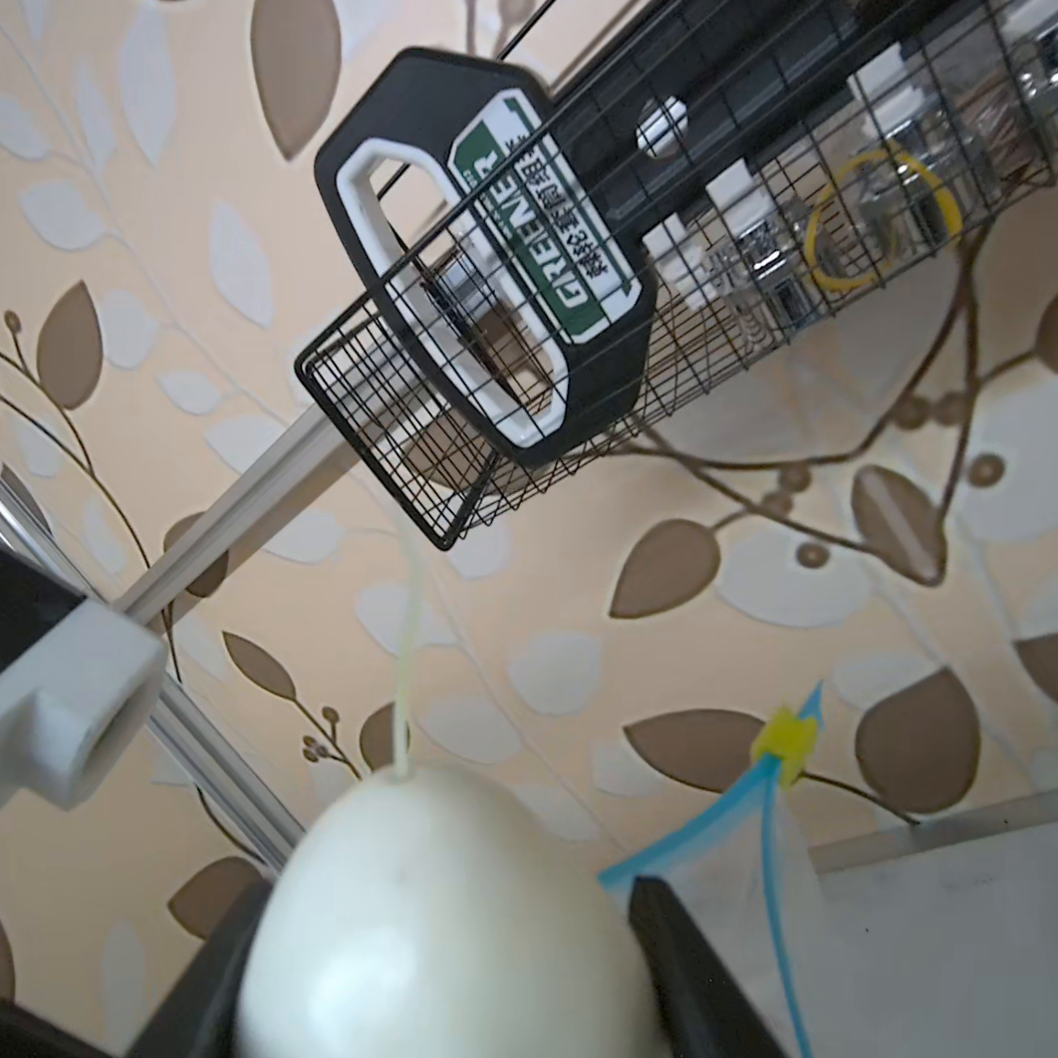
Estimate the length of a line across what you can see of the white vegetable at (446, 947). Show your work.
Real span ≈ 4.5 cm
Endpoints: (251, 947), (640, 947)
Apparent span = 640 - 251 = 389 px
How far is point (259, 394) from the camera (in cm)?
47.6
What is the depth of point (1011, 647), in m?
0.372
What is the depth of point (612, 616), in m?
0.452
